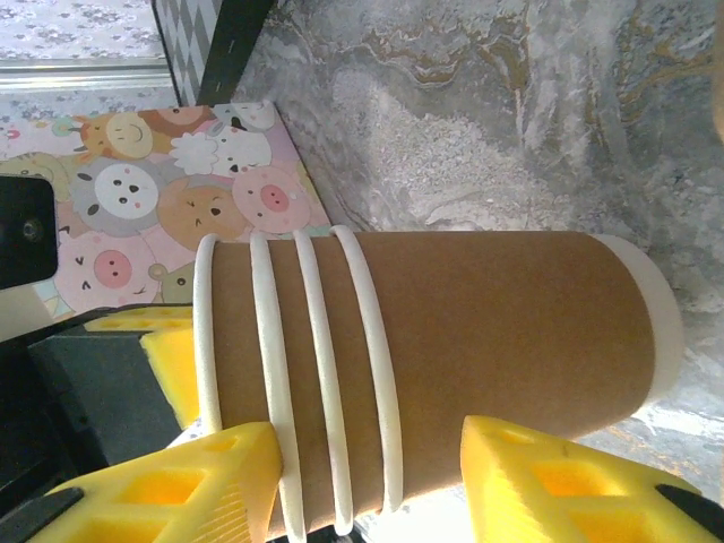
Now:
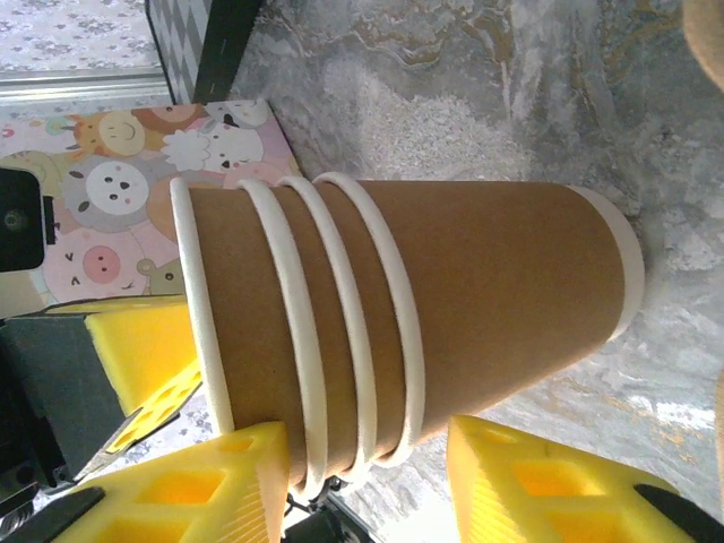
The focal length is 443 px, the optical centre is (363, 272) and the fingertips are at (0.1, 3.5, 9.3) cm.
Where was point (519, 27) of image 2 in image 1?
[535, 58]
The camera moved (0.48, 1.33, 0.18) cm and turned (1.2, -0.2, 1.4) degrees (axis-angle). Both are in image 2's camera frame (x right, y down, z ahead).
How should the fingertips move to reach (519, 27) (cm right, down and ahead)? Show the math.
Same point in image 1: (535, 58)
Lens distortion: small
Corrected for the turn = (535, 58) rotated by (-1.2, 0.2, -1.4) degrees = (530, 65)
Parallax in y = 65 − 27 = 38 px
Pixels from centre = 65 − 272 = -207 px
Depth = (focal length × move down − pixels from centre × move ahead) ÷ parallax = (443 × 1.33 − (-207) × 0.18) ÷ 38 = (589.19 − (-37.26)) ÷ 38 = 626.45 ÷ 38 = 16.5 cm
Right of the camera = (x − centre x) × depth ÷ focal length = (519 − 363) × 16.5 ÷ 443 = 5.8 cm
Down from the camera = (y − centre y) × depth ÷ focal length = (27 − 272) × 16.5 ÷ 443 = -9.1 cm
Offset = (right, down, depth) − fingertips = (5.8, -9.1, 16.5) − (0.1, 3.5, 9.3) = (5.7, -12.6, 7.2) cm
Between the fingers? no
